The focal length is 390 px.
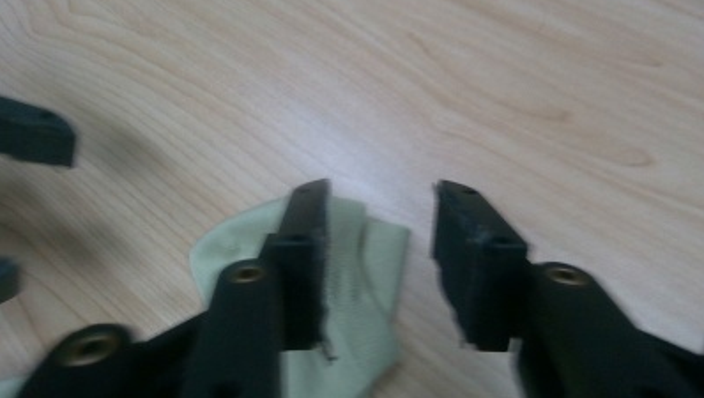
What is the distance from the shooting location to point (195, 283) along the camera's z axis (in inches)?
6.52

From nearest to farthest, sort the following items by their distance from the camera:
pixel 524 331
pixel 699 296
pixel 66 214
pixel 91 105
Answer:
pixel 524 331 → pixel 699 296 → pixel 66 214 → pixel 91 105

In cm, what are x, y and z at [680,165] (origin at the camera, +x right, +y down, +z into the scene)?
(15.8, -1.6, 18.6)

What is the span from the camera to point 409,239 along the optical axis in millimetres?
173

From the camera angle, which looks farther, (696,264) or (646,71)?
(646,71)

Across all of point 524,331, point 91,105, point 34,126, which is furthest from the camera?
point 91,105

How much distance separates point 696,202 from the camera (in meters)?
0.178

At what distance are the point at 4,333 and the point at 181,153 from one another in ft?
0.347

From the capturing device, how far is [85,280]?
167mm

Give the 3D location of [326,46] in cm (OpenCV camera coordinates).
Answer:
(-1.5, -8.9, 22.4)

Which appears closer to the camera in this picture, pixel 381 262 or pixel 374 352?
pixel 374 352

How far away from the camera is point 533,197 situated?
0.180 metres

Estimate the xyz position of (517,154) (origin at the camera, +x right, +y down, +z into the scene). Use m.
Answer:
(0.081, -0.022, 0.190)

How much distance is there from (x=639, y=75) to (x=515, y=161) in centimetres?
9.5

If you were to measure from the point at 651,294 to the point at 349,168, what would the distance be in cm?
13.9

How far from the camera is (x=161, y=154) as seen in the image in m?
0.195

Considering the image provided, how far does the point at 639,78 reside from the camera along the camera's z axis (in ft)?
0.690

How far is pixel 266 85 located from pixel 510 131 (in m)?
0.132

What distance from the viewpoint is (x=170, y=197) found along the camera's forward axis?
0.184 meters

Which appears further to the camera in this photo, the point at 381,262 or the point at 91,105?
the point at 91,105

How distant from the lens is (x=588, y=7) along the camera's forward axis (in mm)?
235

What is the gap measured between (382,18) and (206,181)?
0.472 ft
